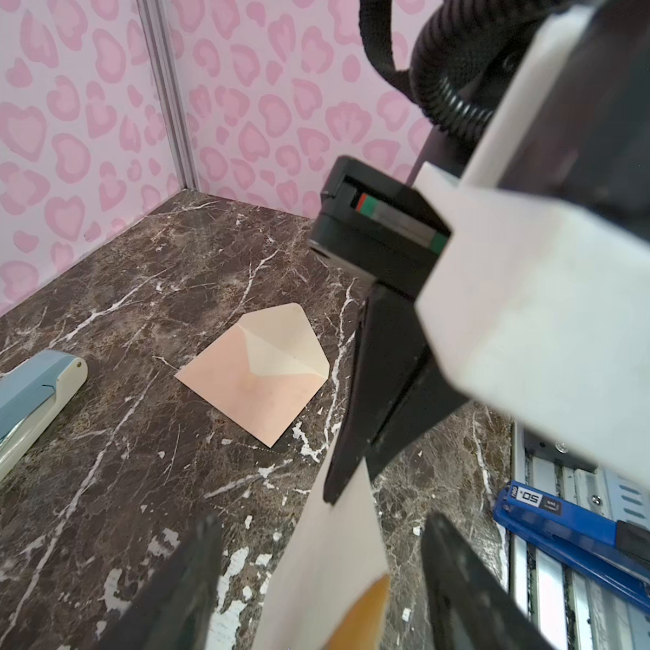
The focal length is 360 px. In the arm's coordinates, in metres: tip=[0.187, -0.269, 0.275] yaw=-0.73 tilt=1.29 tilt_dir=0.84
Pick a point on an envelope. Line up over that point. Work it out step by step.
Envelope: pixel (259, 377)
Going straight down, the gripper lands: below the image
Gap right in the image ≈ -0.069 m
Gap up in the image ≈ 0.268 m
Image right, in the arm's axes = (cos(yaw), sin(yaw)) = (cos(-0.73), sin(-0.73)) = (0.745, -0.667)
Image up, in the arm's axes = (-sin(yaw), cos(yaw)) = (0.667, 0.745)
Move = gap right × image right + gap up × image up = -0.069 × (0.745, -0.667) + 0.268 × (0.667, 0.745) = (0.127, 0.246) m
Goal = tip + move = (0.187, -0.269) + (0.127, 0.246) = (0.314, -0.023) m
Distance to move = √(0.127² + 0.246²) = 0.277 m
Lined up before moving (within 0.02 m)? 0.277 ≥ 0.02, so no
